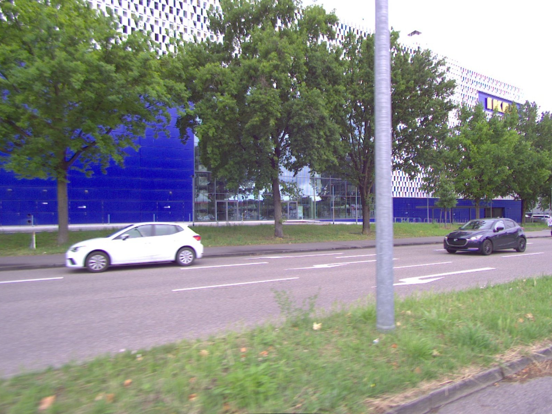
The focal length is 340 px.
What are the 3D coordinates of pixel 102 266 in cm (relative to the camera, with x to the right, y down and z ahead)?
(-528, 176, 1053)

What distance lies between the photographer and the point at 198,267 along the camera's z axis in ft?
32.5

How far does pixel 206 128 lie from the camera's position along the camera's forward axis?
56.9 feet

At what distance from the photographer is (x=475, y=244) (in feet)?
44.4

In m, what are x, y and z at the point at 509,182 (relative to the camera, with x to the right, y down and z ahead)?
(27.23, -2.72, 38.67)

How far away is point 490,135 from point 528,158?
611cm

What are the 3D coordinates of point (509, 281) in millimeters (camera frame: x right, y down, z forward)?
(4144, 1259, 5881)

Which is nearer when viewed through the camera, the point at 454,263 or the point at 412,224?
the point at 454,263

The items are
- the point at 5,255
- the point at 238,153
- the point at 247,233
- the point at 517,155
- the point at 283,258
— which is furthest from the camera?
the point at 517,155

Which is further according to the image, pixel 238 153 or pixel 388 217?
pixel 238 153

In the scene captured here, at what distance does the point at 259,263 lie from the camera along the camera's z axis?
10.4 meters

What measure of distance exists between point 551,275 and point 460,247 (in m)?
8.75

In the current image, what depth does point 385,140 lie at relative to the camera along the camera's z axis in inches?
143

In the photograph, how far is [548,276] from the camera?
20.9 feet

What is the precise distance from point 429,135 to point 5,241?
26.9 meters

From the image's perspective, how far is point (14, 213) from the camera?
28667 mm

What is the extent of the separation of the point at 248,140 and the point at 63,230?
9.97m

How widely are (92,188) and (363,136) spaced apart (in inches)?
957

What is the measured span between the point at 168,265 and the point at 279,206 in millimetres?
12599

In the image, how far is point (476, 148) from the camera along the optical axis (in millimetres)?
38306

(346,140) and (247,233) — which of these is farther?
(346,140)

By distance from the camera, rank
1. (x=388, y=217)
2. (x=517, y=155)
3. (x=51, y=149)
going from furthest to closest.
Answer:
1. (x=517, y=155)
2. (x=51, y=149)
3. (x=388, y=217)

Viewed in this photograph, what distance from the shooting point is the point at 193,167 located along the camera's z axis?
119ft
